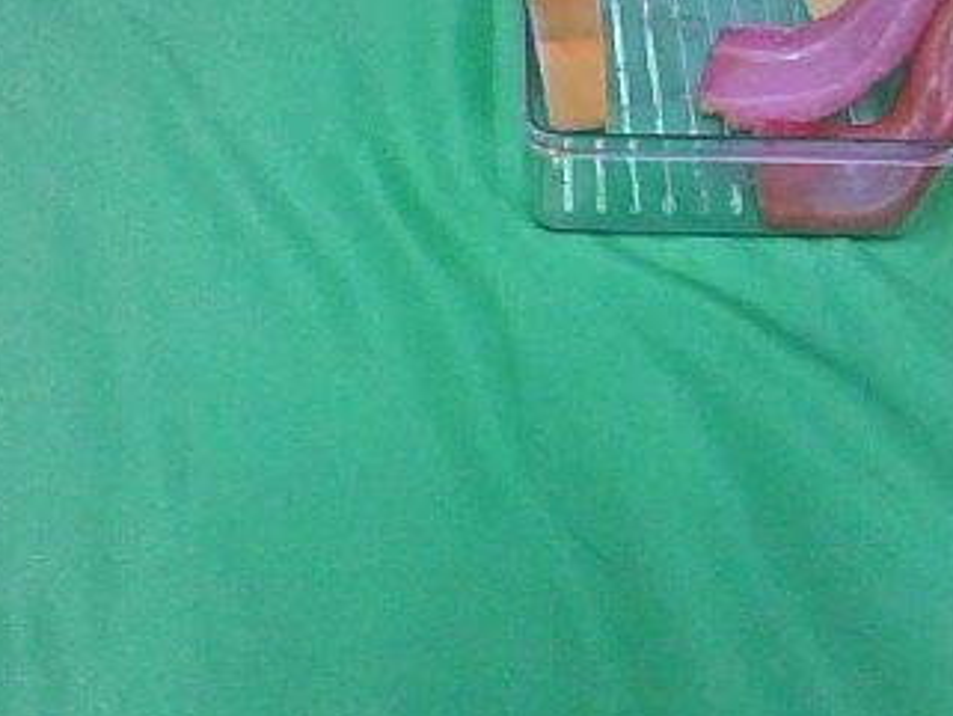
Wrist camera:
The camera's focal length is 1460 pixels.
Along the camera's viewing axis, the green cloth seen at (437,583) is 38.4 centimetres out.
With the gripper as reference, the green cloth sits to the left.
